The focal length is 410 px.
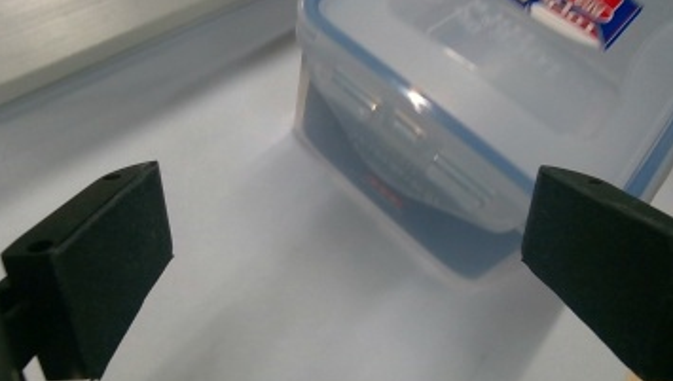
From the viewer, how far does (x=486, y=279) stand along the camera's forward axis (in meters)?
0.175

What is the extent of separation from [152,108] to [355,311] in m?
0.128

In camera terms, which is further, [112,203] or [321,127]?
[321,127]

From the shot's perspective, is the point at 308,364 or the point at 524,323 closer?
the point at 308,364

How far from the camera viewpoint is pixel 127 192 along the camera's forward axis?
3.12 inches

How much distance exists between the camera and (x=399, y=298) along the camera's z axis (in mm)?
163

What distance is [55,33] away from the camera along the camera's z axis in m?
0.180

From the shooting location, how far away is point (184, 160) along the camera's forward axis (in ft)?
0.577

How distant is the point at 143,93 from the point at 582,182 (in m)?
0.181

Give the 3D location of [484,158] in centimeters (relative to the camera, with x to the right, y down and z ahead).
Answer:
(4.2, -0.9, 11.8)

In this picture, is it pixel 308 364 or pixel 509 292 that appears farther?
pixel 509 292

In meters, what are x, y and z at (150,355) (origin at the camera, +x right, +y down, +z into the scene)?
(-0.062, 0.055, 0.135)

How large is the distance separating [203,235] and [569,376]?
0.497 ft

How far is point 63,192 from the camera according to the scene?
15.7 cm

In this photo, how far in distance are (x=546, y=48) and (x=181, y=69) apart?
0.162 m

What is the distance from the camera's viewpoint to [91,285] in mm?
68

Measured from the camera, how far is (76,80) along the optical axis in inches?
7.31

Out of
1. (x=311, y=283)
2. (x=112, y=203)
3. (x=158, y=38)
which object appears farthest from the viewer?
(x=158, y=38)

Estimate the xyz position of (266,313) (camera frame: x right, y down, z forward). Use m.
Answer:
(-0.026, 0.045, 0.149)

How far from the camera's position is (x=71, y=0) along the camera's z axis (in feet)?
0.628

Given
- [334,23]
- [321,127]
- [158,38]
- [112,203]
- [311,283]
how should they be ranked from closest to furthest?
[112,203] → [334,23] → [311,283] → [321,127] → [158,38]

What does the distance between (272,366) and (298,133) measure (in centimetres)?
10.4

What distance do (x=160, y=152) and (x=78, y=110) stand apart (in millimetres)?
43
